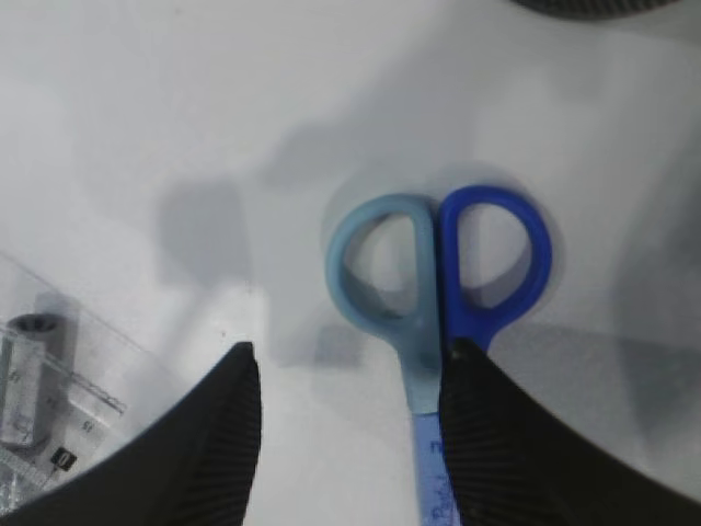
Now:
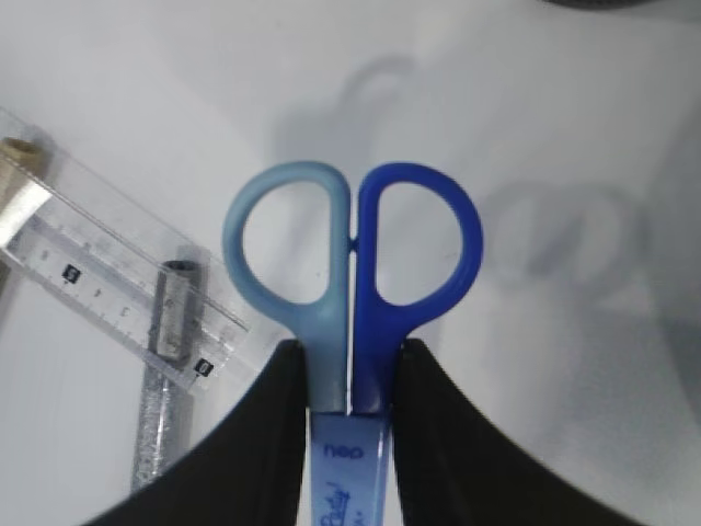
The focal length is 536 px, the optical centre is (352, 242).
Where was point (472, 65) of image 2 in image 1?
[423, 79]
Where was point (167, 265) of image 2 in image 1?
[16, 325]
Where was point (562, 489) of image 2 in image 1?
on the gripper
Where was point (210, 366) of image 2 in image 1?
[72, 457]
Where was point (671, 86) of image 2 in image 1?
[663, 118]
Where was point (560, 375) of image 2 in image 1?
hidden
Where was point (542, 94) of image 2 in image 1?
[508, 121]
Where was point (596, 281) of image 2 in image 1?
[564, 349]
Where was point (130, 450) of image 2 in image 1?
out of view
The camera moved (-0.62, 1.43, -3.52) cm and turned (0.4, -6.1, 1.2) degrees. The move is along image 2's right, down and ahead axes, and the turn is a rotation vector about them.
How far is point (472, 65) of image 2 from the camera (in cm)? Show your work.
In image 1: (423, 79)
Lens distortion: small
With the camera's turn undone = (423, 79) rotated by (-0.4, 6.1, -1.2) degrees = (478, 78)
Shift in y = 78 − 65 = 13 px
Pixels from centre = 78 − 242 = -164 px
Depth = (focal length × move down − pixels from centre × move ahead) ÷ shift = (536 × 1.43 − (-164) × (-3.52)) ÷ 13 = (766.48 − 577.28) ÷ 13 = 189.2 ÷ 13 = 14.6 cm
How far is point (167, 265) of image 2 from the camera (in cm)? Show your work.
In image 1: (16, 325)
Lens distortion: small
With the camera's turn undone = (16, 325) rotated by (-0.4, 6.1, -1.2) degrees = (92, 330)
Shift in x = 92 − 167 = -75 px
Pixels from centre = 92 − 352 = -260 px
Depth = (focal length × move right − pixels from centre × move ahead) ÷ shift = (536 × (-0.62) − (-260) × (-3.52)) ÷ (-75) = (-332.32 − 915.2) ÷ (-75) = -1247.52 ÷ (-75) = 16.6 cm
